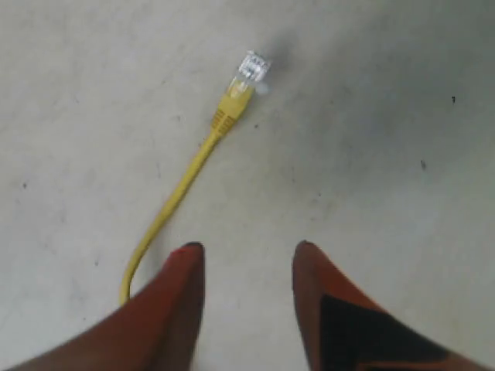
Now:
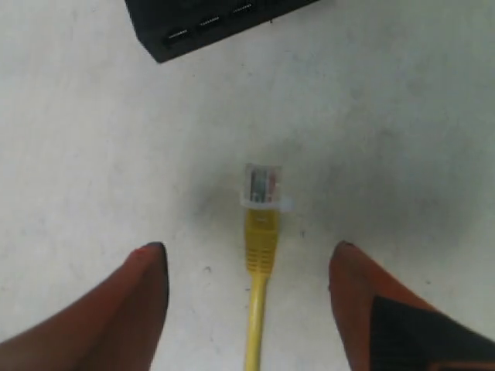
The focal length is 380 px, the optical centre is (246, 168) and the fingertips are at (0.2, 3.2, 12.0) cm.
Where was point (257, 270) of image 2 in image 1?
[216, 129]
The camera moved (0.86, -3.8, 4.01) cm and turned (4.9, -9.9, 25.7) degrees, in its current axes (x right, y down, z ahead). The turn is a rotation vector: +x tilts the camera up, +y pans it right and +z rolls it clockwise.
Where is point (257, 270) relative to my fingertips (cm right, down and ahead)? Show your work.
Match in image 1: (216, 129)
Lens distortion: small
Corrected for the turn = (216, 129) rotated by (-4.9, 9.9, -25.7) degrees = (273, 163)
Disparity in y = 163 - 270 = -107 px
Pixels from centre = 163 - 168 = -5 px
Depth = (focal length * move down - pixels from centre * move ahead) / disparity = (380 * (-3.8) - (-5) * 4.01) / (-107) = (-1444 - (-20.05)) / (-107) = -1423.95 / (-107) = 13.3 cm
Right of the camera = (x - centre x) * depth / focal length = (257 - 246) * 13.3 / 380 = 0.4 cm
Down from the camera = (y - centre y) * depth / focal length = (270 - 168) * 13.3 / 380 = 3.6 cm
Offset = (right, down, depth) - fingertips = (0.4, 3.6, 13.3) - (0.2, 3.2, 12.0) = (0.2, 0.4, 1.3) cm
Is that point where the fingertips would close? maybe
